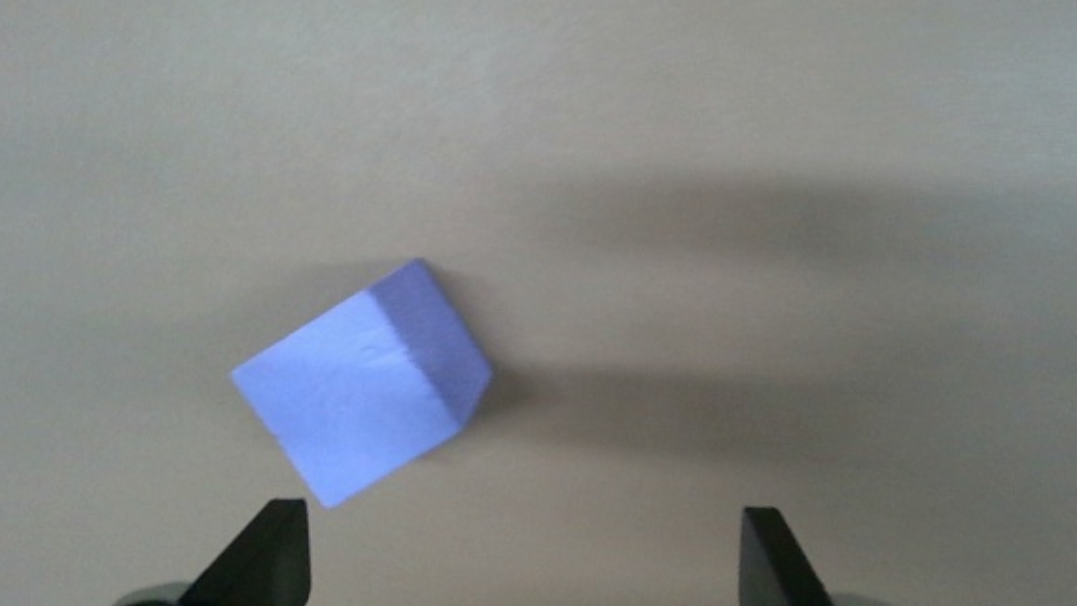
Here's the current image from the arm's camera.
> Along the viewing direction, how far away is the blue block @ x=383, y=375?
24.9 cm
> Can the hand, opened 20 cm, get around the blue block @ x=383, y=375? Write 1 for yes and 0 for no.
1
